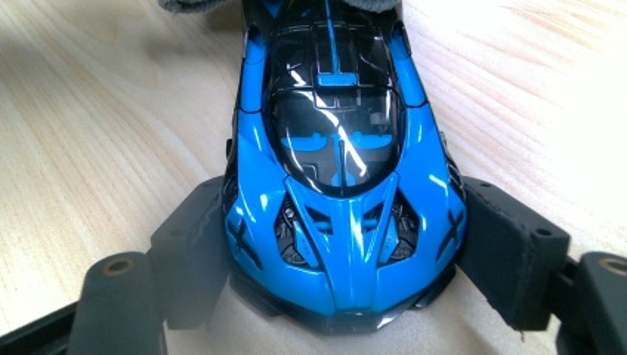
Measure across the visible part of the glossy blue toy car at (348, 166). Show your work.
True span ≈ 5.7 cm
Opposite edges: (228, 166), (454, 166)
Apparent span = 454 − 228 = 226 px
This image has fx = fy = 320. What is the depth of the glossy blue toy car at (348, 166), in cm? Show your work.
Depth = focal length × true span ÷ apparent span = 320 × 5.7 ÷ 226 = 8.1 cm
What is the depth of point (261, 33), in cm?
10.0
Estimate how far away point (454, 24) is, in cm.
16.3
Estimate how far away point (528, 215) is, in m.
0.068
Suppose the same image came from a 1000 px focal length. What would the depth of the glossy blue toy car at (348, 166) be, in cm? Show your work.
Depth = focal length × true span ÷ apparent span = 1000 × 5.7 ÷ 226 = 25.2 cm
